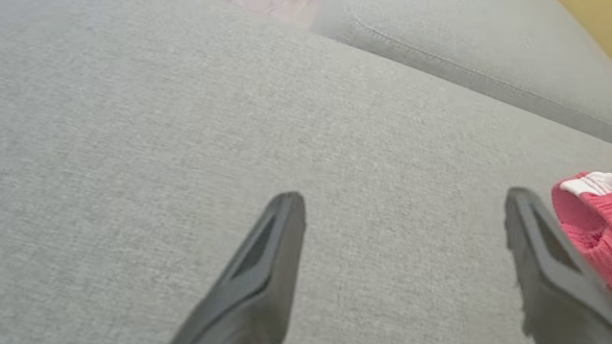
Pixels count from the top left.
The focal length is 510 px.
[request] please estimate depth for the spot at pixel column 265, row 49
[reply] 40.9 centimetres
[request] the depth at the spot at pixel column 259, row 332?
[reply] 8.2 centimetres
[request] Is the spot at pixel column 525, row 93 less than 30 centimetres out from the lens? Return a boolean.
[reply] False
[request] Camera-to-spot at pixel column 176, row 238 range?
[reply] 23.6 centimetres
